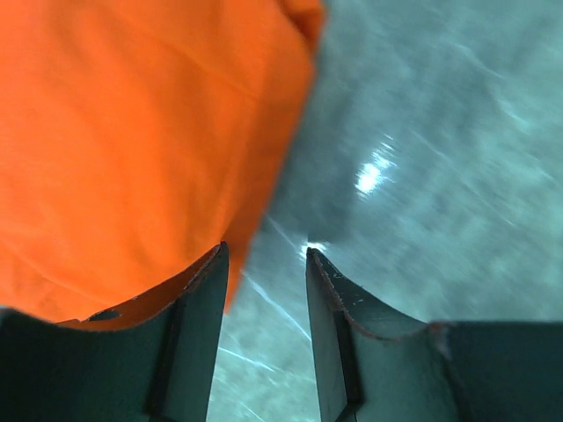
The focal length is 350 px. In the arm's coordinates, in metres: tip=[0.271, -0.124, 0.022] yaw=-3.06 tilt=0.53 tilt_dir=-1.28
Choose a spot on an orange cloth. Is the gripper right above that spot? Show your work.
Orange cloth: pixel (151, 112)
Going straight down, the gripper lands at: (271, 239)
Gap right in the picture ≈ -0.047 m
Gap up in the picture ≈ 0.058 m
Picture right, in the arm's axes = (cos(yaw), sin(yaw)) = (cos(-3.06), sin(-3.06)) = (-0.997, -0.082)
Picture up, in the arm's axes = (-sin(yaw), cos(yaw)) = (0.082, -0.997)
Move = gap right * picture right + gap up * picture up = -0.047 * (-0.997, -0.082) + 0.058 * (0.082, -0.997) = (0.052, -0.054) m
Target = tip + move = (0.271, -0.124) + (0.052, -0.054) = (0.323, -0.178) m
Length of the move = sqrt(0.052^2 + (-0.054)^2) = 0.075 m
Lined up (within 0.02 m)? 0.075 >= 0.02, so no
